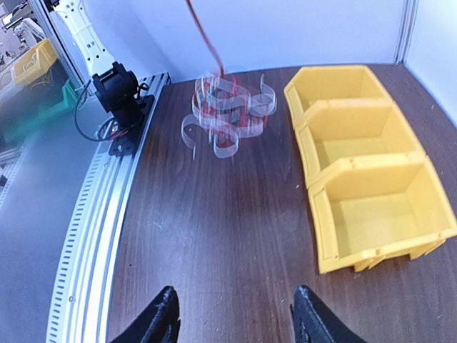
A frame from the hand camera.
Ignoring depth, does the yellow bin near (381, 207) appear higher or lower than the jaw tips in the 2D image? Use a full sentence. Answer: In the 2D image, the yellow bin near (381, 207) appears higher than the jaw tips.
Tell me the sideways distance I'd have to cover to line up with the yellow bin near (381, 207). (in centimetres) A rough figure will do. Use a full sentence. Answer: The lateral move that lines the hand up with the yellow bin near (381, 207) is 22 centimetres to the right.
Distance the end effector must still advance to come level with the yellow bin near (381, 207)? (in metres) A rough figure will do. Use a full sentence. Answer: The fingertips would come level with the yellow bin near (381, 207) after a forward move of 0.20 metres.
